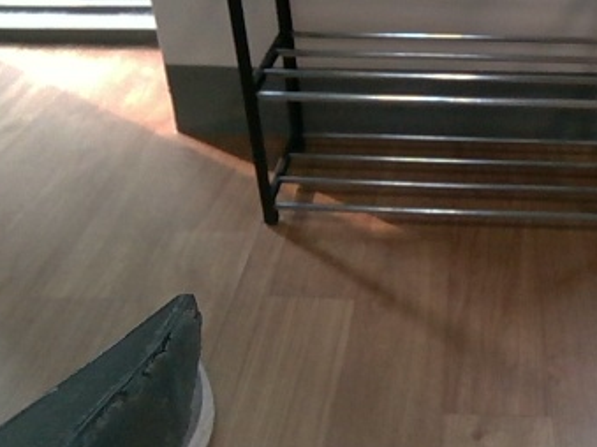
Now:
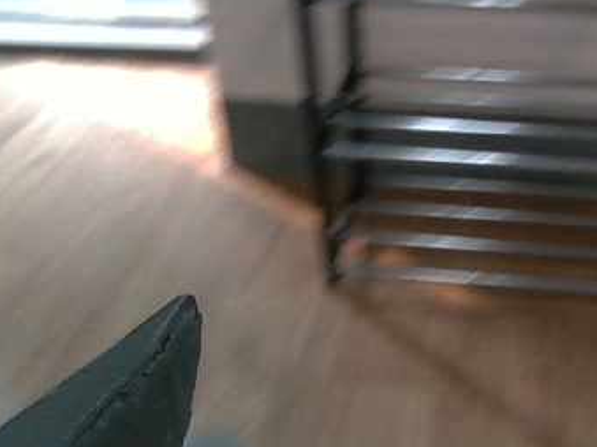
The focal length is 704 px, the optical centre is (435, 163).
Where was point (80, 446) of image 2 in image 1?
on the gripper
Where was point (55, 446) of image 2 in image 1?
on the gripper
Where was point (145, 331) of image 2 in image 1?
on the gripper
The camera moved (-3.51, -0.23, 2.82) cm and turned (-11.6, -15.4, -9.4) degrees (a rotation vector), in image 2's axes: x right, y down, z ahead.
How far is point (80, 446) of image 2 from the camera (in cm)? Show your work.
Match in image 1: it moves with the camera, so can't triangulate
Depth by eye: about 7.0 cm
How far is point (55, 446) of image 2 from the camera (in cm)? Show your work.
Match in image 1: it moves with the camera, so can't triangulate
Depth by eye: about 6.8 cm
